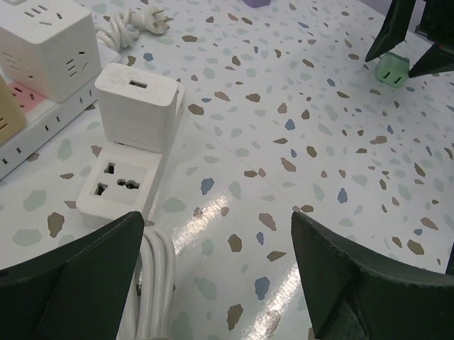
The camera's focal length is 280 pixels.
Prompt: Tell me how far the end effector's fingertips are from the white power strip @ (50, 117). Tell me briefly.
Response: The white power strip @ (50, 117) is 7.4 in away.

Prompt: Tell me how much farther the gripper must advance to line up with the green plug. Tell me briefly.
Response: 12.2 in or so.

Prompt: Looking at the image, is the green plug situated on the gripper's left or right? Tell me briefly.
Response: For the green plug, it's right.

